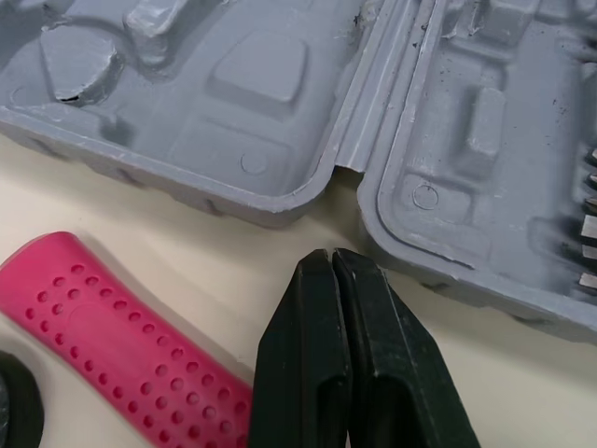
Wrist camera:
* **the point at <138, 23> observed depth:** 10.9 centimetres
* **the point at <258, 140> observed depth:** 11.1 centimetres
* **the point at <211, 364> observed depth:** 8.8 centimetres
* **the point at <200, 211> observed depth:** 10.4 centimetres
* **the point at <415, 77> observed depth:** 10.1 centimetres
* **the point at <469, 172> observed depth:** 10.8 centimetres
